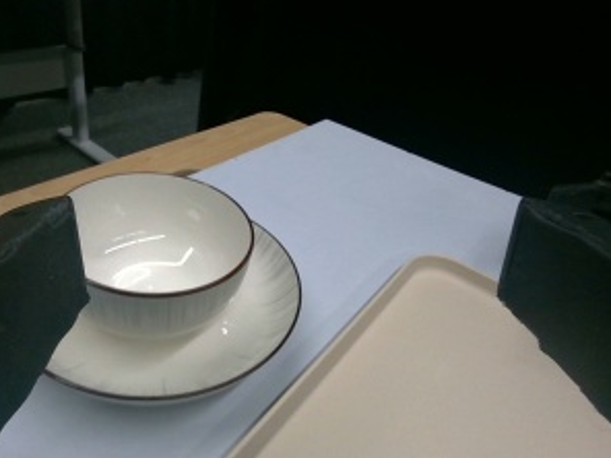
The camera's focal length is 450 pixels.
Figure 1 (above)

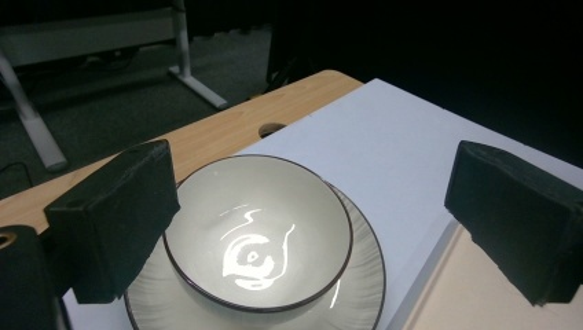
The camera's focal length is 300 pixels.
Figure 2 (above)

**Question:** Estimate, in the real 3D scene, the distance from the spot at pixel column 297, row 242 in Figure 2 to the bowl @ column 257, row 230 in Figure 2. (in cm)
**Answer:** 3.5

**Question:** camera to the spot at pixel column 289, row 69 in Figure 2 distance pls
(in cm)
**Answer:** 125.8

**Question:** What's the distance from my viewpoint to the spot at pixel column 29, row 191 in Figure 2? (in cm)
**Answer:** 28.3

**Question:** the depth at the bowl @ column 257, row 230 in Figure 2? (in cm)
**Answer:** 25.4

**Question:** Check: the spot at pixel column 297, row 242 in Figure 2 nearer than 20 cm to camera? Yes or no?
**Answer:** No

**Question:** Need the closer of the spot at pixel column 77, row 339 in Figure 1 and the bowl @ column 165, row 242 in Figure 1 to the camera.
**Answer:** spot at pixel column 77, row 339 in Figure 1

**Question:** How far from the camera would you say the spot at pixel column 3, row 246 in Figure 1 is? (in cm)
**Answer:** 5.8

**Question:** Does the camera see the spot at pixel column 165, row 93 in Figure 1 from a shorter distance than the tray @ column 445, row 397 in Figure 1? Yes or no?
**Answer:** No

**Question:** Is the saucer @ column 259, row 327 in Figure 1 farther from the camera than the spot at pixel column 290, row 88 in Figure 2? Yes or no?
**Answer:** No

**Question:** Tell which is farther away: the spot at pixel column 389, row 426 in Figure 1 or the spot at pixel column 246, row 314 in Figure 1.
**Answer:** spot at pixel column 246, row 314 in Figure 1

